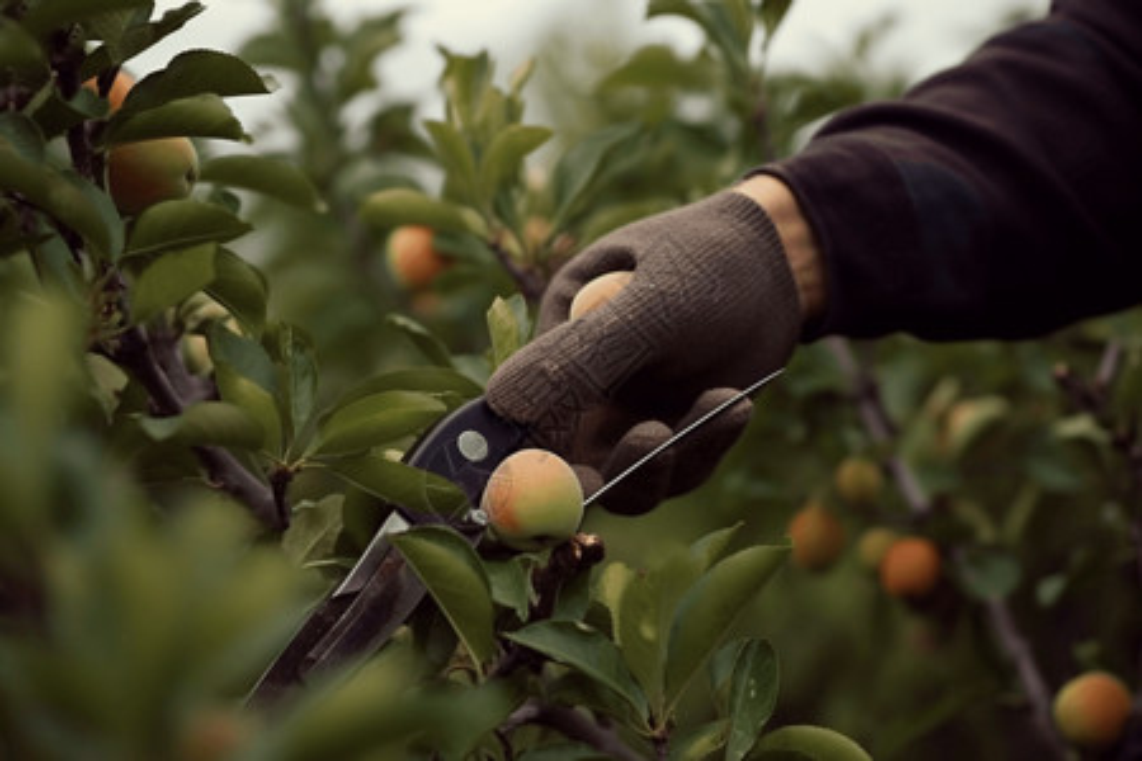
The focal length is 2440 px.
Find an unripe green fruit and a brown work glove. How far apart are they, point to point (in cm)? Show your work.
Unripe green fruit: pixel (534, 500), depth: about 82.1 cm
Brown work glove: pixel (656, 348), depth: about 95.2 cm
Difference in the image plane: about 7.0 cm
Depth difference = 95.2 - 82.1 = 13.1 cm
Straight-line distance = sqrt(difference in the image plane^2 + depth difference^2) = sqrt(7.0^2 + 13.1^2) = 14.9 cm
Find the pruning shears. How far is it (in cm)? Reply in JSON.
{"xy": [392, 574], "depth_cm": 82.5}
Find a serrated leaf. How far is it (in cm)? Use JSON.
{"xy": [716, 610], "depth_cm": 81.1}
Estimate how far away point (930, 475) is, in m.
1.279
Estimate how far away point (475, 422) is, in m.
0.890
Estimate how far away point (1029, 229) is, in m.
1.119
